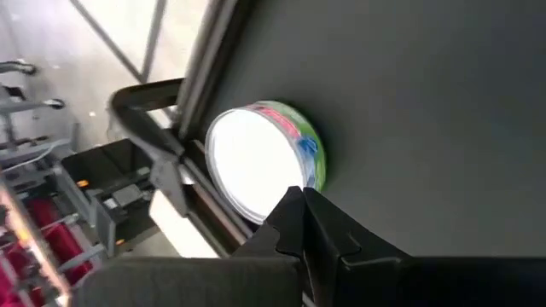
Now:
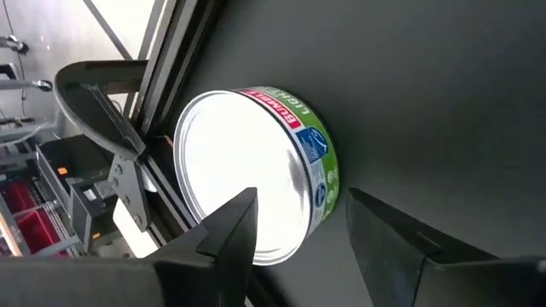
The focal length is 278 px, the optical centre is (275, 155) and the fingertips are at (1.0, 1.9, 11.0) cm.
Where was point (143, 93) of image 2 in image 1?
[180, 108]
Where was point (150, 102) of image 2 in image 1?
[185, 114]
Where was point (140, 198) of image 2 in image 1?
[179, 190]
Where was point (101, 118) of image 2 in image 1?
[146, 131]
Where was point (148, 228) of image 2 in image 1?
[187, 214]
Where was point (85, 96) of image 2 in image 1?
[132, 115]
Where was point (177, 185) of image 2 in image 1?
[210, 178]
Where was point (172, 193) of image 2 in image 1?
[207, 184]
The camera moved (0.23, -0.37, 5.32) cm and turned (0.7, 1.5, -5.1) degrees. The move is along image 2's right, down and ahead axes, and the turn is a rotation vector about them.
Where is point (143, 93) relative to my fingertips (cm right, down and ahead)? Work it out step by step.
In image 1: (180, 108)
Lens distortion: small
Corrected for the turn = (180, 108) rotated by (-0.7, -1.5, 5.1) degrees = (176, 102)
Parallax in x = 176 - 143 = 33 px
Pixels from centre = 176 - 275 = -99 px
Depth = (focal length × move right - pixels from centre × move ahead) / parallax = (278 × 0.23 - (-99) × 5.32) / 33 = (63.94 - (-526.68)) / 33 = 590.62 / 33 = 17.9 cm
Right of the camera = (x - centre x) × depth / focal length = (143 - 275) × 17.9 / 278 = -8.5 cm
Down from the camera = (y - centre y) × depth / focal length = (93 - 155) × 17.9 / 278 = -4.0 cm
Offset = (right, down, depth) - fingertips = (-8.5, -4.0, 17.9) - (1.0, 1.9, 11.0) = (-9.5, -5.9, 6.9) cm
Between the fingers? no
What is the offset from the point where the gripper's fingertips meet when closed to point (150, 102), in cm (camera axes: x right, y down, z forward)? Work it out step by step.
In image 1: (185, 114)
Lens distortion: small
Corrected for the turn = (185, 114) rotated by (-0.7, -1.5, 5.1) degrees = (181, 109)
Parallax in x = 181 - 150 = 31 px
Pixels from centre = 181 - 275 = -94 px
Depth = (focal length × move right - pixels from centre × move ahead) / parallax = (278 × 0.23 - (-94) × 5.32) / 31 = (63.94 - (-500.08)) / 31 = 564.02 / 31 = 18.2 cm
Right of the camera = (x - centre x) × depth / focal length = (150 - 275) × 18.2 / 278 = -8.2 cm
Down from the camera = (y - centre y) × depth / focal length = (102 - 155) × 18.2 / 278 = -3.5 cm
Offset = (right, down, depth) - fingertips = (-8.2, -3.5, 18.2) - (1.0, 1.9, 11.0) = (-9.2, -5.4, 7.2) cm
Between the fingers? no
